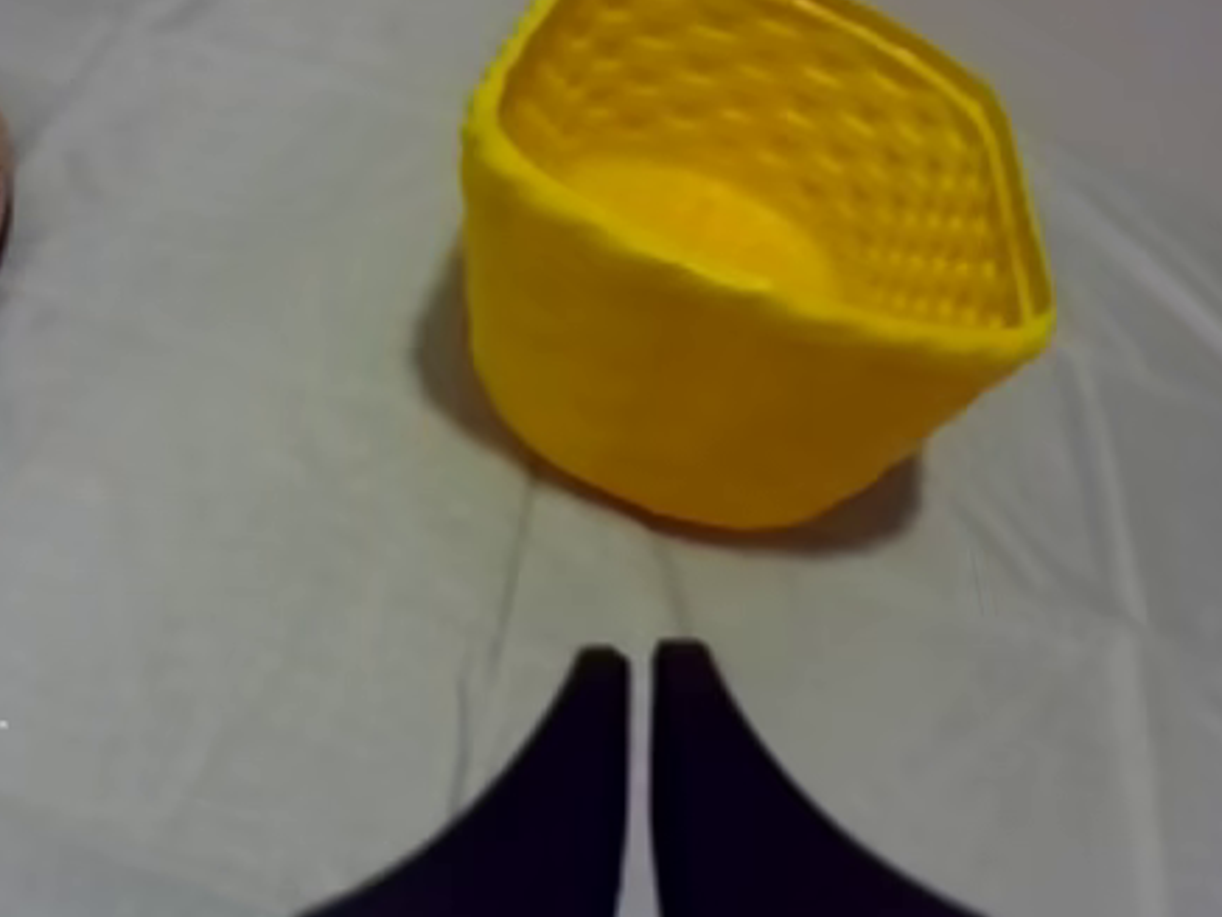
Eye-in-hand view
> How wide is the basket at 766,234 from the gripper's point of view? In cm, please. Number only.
15.7
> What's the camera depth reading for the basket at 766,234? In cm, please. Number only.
46.0
